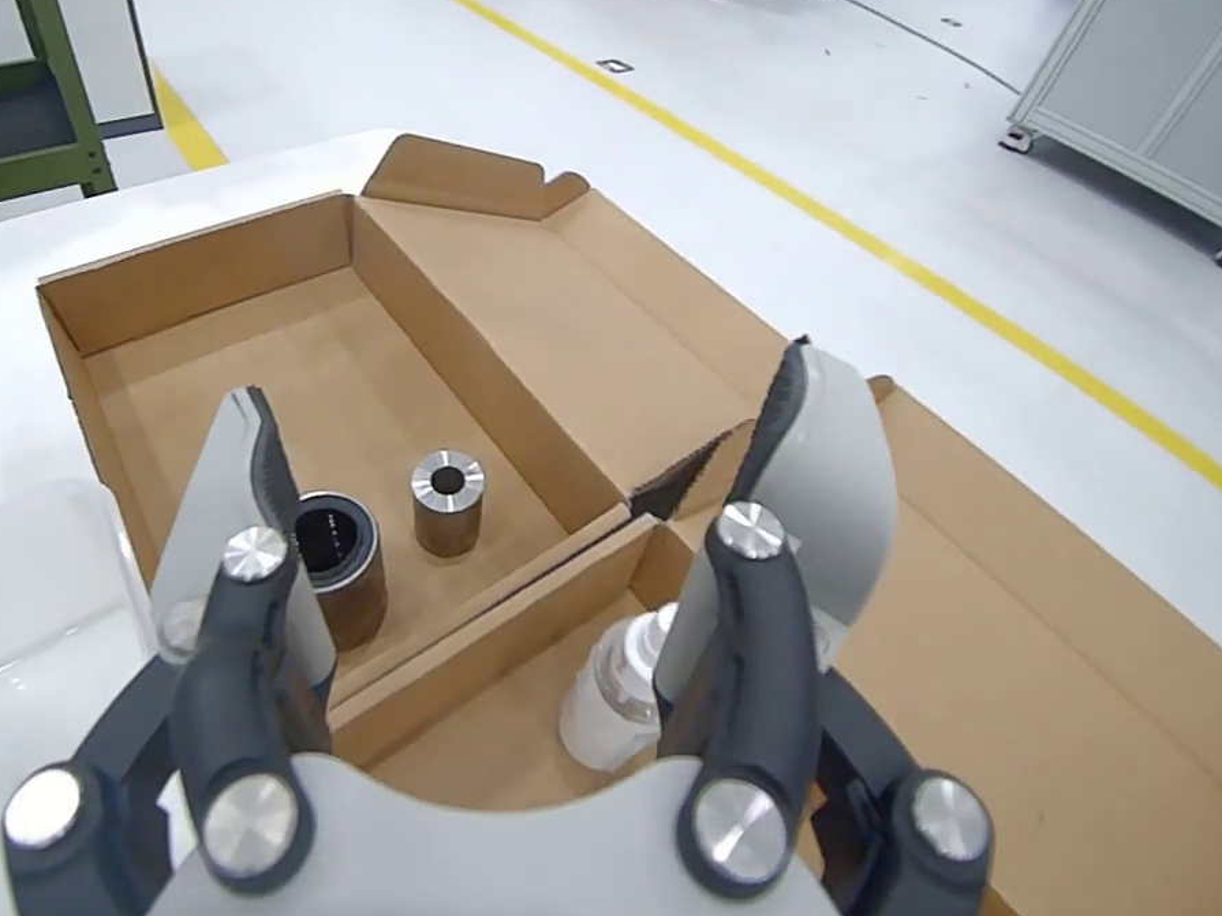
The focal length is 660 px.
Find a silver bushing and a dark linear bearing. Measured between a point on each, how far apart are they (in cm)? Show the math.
Silver bushing: at (449, 503), depth: about 33.7 cm
Dark linear bearing: at (342, 567), depth: about 28.8 cm
Offset across the image: about 4.7 cm
Depth offset = 33.7 - 28.8 = 4.9 cm
Total distance = sqrt(offset across the image^2 + depth offset^2) = sqrt(4.7^2 + 4.9^2) = 6.8 cm
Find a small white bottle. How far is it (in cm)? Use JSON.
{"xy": [616, 696], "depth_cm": 24.2}
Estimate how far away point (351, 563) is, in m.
0.288
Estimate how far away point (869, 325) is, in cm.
151.6
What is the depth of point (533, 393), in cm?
36.7
